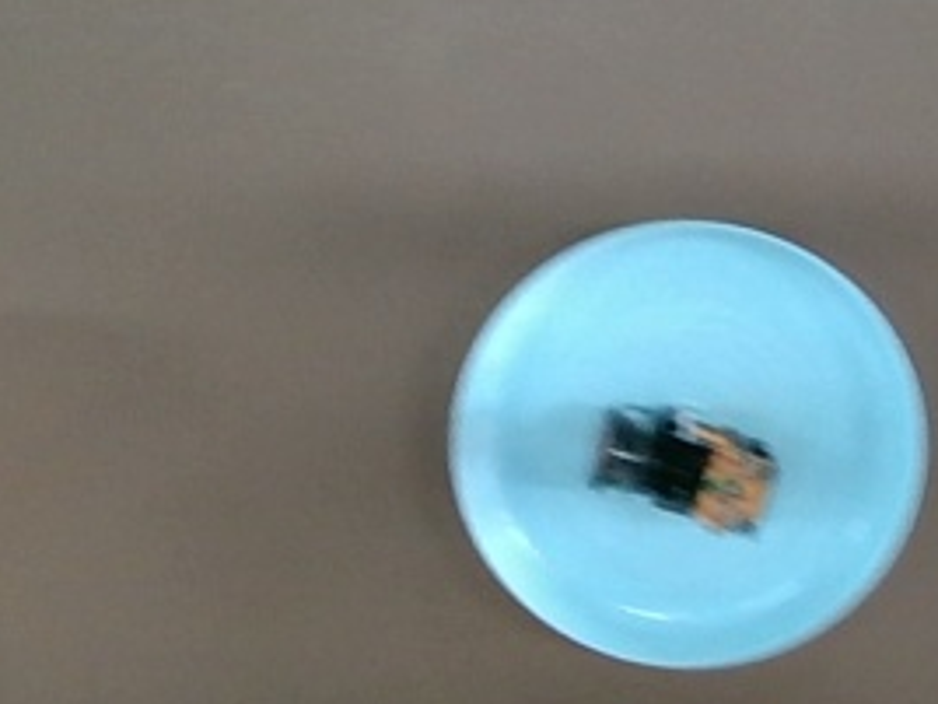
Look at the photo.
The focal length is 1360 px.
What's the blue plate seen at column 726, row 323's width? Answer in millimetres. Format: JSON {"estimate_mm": 187}
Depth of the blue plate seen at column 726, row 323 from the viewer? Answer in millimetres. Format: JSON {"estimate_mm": 538}
